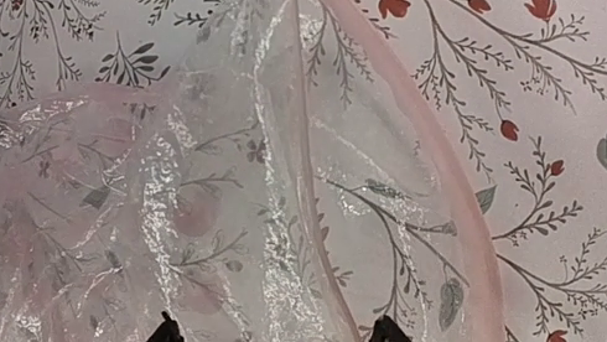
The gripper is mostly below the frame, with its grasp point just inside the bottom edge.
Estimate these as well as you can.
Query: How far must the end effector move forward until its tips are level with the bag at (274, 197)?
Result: 97 millimeters in the pointing direction.
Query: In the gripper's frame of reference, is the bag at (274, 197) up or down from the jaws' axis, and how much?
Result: You'd move 26 millimeters down.
